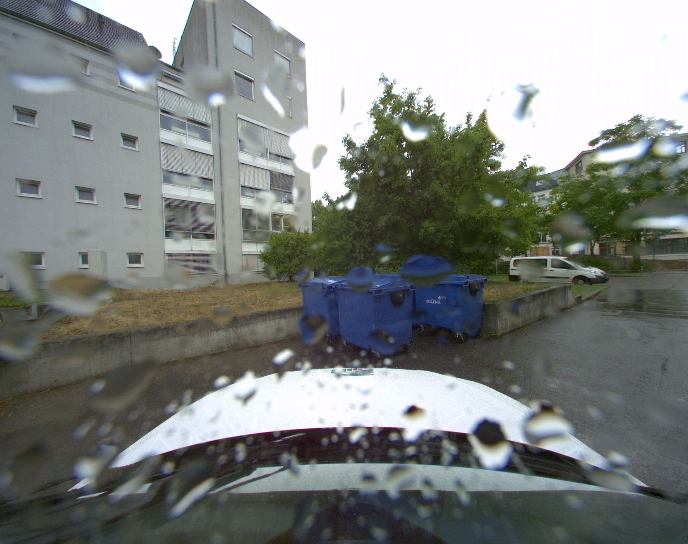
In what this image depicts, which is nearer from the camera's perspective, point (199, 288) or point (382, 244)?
point (382, 244)

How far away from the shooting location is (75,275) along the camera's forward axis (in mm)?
12031

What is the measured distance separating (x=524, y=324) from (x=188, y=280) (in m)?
16.4

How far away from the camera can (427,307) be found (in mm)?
5396

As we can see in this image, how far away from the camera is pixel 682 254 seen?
41872 mm

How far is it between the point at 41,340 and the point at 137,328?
1090 mm

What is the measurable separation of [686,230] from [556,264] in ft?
161

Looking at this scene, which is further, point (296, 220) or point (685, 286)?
point (296, 220)

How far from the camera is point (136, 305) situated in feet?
25.5

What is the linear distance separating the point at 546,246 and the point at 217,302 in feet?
223

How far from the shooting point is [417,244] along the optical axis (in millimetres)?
10528

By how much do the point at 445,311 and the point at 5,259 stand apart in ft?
55.9

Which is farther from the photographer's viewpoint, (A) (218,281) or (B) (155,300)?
(A) (218,281)

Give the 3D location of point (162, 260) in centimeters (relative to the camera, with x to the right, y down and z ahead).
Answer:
(-1037, -52, 1432)

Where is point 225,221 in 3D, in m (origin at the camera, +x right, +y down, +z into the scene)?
(-8.06, -3.17, 16.78)

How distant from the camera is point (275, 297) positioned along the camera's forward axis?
837 centimetres

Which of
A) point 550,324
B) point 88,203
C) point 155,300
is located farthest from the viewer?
point 88,203

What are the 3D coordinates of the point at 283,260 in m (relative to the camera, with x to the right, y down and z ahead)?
(-3.73, -0.54, 14.58)

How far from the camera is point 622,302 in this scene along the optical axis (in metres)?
9.44

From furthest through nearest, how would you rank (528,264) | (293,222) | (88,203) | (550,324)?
1. (293,222)
2. (528,264)
3. (88,203)
4. (550,324)

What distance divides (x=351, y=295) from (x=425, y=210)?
692 cm

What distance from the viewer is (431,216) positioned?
9240 mm

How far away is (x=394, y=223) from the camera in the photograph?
345 inches
